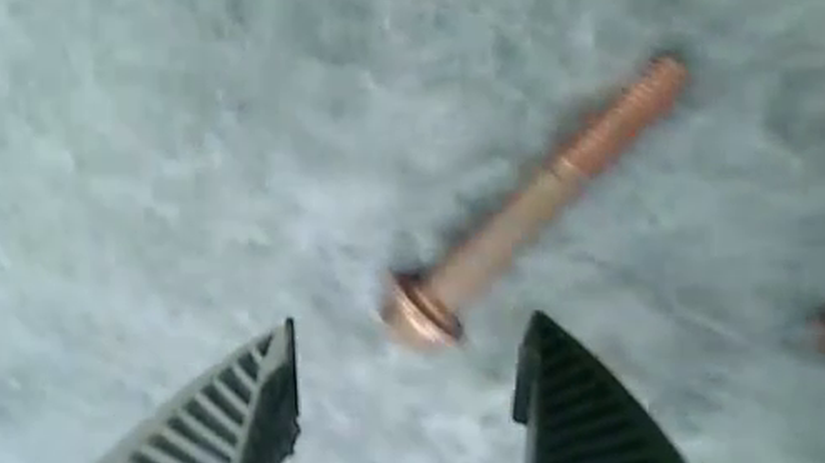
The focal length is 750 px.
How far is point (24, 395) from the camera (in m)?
0.17
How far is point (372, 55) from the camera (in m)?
0.14
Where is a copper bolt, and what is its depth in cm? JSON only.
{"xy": [532, 199], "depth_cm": 14.8}
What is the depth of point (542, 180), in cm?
14.6
